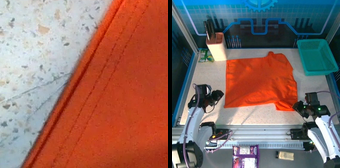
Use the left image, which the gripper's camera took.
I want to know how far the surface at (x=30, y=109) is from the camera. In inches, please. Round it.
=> 7 in
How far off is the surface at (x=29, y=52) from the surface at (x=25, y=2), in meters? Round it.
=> 0.02 m
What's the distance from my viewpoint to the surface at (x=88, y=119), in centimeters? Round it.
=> 18 cm
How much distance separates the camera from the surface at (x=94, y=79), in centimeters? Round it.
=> 18 cm
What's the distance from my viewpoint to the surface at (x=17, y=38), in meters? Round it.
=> 0.16 m
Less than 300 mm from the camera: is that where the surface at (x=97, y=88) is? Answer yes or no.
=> yes
